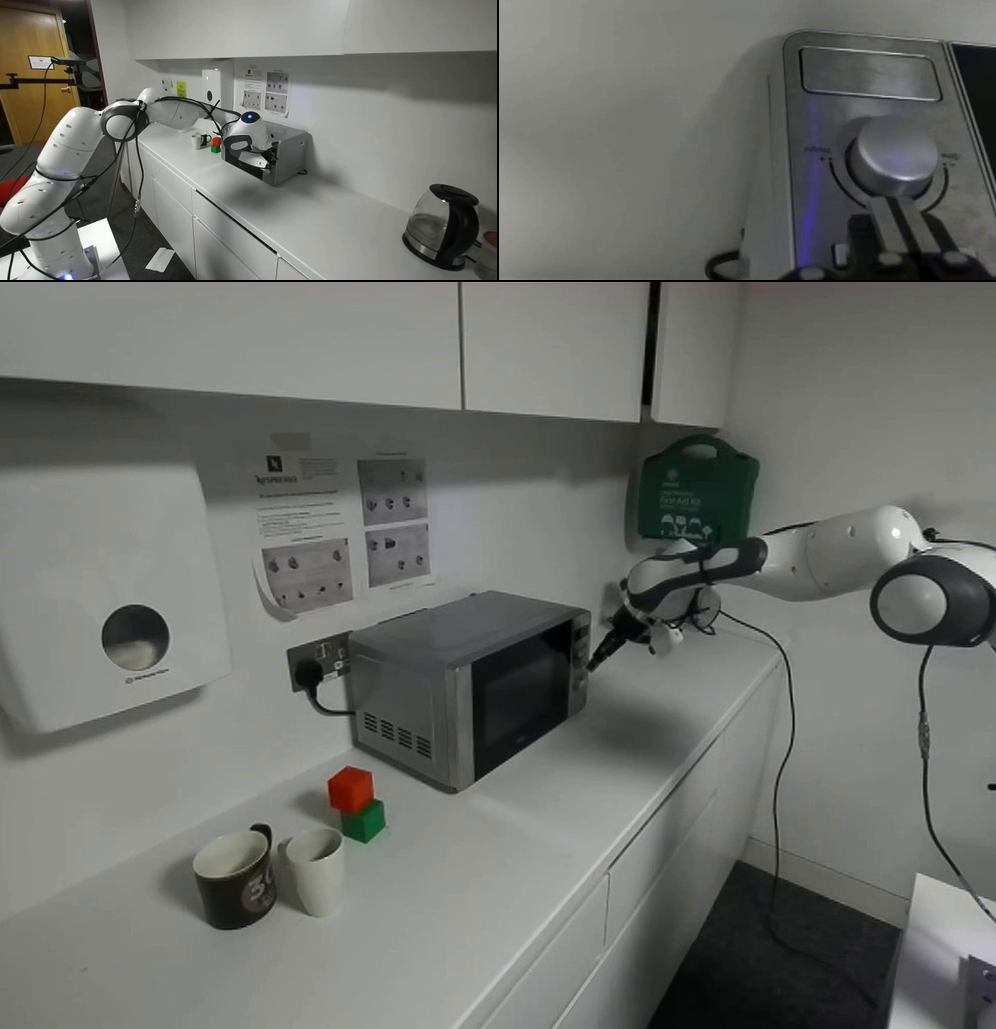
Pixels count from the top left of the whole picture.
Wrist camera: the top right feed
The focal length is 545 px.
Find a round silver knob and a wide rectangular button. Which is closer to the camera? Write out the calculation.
Round silver knob: at (893, 156), depth ≈ 19.1 cm
Wide rectangular button: at (872, 74), depth ≈ 23.1 cm
Depths: 19.1 < 23.1
Closer to the camera: round silver knob
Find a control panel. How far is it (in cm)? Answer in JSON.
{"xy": [810, 216], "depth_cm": 18.5}
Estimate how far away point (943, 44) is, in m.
0.25
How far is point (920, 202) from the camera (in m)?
0.19
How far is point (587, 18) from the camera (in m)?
0.24
